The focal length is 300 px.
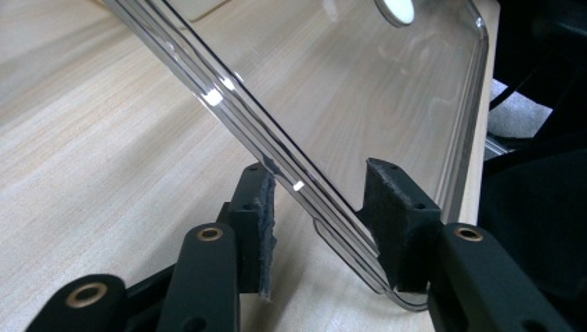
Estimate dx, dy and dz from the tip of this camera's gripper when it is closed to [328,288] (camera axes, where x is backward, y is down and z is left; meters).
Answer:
(-0.012, 0.044, -0.005)

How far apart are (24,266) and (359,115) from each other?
16.8 cm

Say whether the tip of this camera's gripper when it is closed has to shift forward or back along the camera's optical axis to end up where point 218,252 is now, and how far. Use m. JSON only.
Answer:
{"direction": "back", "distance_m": 0.051}

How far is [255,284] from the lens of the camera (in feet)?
0.25

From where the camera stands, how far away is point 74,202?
115 millimetres

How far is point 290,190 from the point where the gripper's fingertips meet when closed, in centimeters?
2.8

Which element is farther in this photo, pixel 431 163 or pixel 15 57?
pixel 431 163

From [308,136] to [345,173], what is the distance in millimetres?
29

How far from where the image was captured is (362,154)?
16.9 cm

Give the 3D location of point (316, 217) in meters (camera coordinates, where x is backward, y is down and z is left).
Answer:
(-0.138, 0.024, -0.010)

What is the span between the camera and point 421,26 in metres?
0.27

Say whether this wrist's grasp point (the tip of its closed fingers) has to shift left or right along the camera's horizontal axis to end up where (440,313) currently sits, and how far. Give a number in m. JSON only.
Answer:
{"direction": "right", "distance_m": 0.024}

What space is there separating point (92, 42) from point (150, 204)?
0.324 ft

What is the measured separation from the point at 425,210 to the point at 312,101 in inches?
4.71

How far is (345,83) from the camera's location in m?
0.20

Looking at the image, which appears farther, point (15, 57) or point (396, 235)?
point (15, 57)

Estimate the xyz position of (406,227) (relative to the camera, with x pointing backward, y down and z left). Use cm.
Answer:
(-7.4, 1.5, -2.8)

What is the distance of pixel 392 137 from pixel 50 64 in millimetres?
183

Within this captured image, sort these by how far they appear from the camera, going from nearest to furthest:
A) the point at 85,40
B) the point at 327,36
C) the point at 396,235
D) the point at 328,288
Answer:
1. the point at 396,235
2. the point at 328,288
3. the point at 85,40
4. the point at 327,36

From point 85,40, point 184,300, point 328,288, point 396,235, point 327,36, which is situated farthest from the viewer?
point 327,36

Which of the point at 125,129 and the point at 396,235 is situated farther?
the point at 125,129

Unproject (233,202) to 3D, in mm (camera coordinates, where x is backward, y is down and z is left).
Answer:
(-76, 9, 15)

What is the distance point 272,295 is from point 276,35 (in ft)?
0.53

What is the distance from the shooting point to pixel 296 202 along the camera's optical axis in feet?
0.46

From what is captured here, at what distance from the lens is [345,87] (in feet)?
0.64

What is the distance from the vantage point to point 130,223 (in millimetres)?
117

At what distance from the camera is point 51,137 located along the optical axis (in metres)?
0.12
